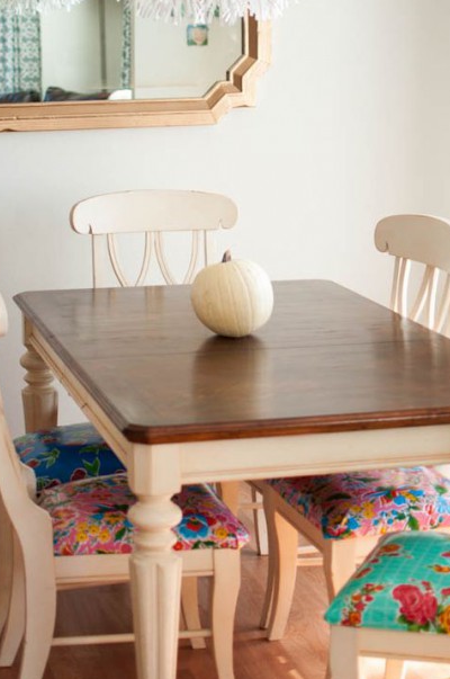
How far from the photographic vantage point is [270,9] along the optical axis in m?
2.76

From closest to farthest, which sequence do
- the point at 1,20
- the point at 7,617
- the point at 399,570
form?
1. the point at 399,570
2. the point at 7,617
3. the point at 1,20

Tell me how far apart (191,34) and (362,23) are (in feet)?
2.02

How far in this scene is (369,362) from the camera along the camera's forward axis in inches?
105

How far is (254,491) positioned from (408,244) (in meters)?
1.02

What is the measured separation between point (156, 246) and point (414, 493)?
149 cm

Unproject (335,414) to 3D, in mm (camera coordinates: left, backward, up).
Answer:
(-191, -2255, -129)

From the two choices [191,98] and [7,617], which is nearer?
[7,617]

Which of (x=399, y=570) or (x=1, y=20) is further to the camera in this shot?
(x=1, y=20)

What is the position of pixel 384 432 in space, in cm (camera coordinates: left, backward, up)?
(-28, -231, -16)

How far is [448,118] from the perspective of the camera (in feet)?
15.0

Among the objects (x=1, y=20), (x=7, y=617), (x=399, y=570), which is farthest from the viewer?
(x=1, y=20)

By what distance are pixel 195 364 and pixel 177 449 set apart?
0.47 meters

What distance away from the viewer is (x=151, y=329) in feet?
10.0

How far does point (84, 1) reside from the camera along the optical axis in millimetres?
4126

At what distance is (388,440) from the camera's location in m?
2.31

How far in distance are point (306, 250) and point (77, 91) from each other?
0.96 meters

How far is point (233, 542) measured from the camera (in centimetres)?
258

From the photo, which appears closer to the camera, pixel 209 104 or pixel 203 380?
pixel 203 380

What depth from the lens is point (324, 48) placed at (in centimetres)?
441

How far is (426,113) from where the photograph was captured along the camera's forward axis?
4.54 meters

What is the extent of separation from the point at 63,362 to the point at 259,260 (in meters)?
1.80

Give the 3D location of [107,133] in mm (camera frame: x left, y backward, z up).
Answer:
(384, -4260, 673)
